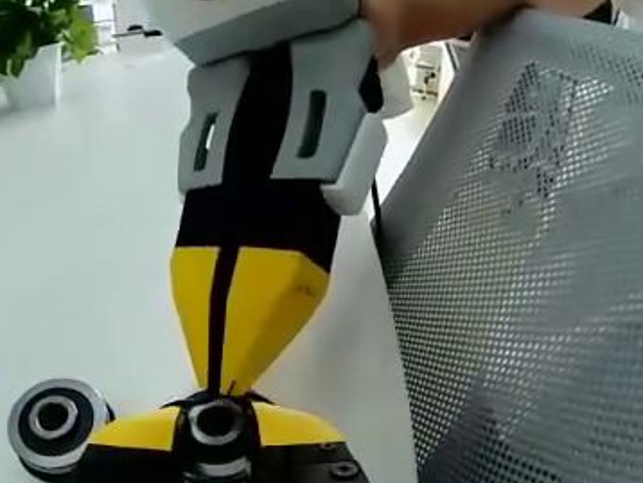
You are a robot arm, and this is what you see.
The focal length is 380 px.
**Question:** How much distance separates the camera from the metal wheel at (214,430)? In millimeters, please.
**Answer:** 118 mm

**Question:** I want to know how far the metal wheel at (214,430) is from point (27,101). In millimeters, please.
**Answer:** 798 mm

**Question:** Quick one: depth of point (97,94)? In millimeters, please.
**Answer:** 642 mm

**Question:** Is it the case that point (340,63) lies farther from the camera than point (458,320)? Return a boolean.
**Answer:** false

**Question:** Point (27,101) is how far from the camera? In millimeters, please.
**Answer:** 567 mm

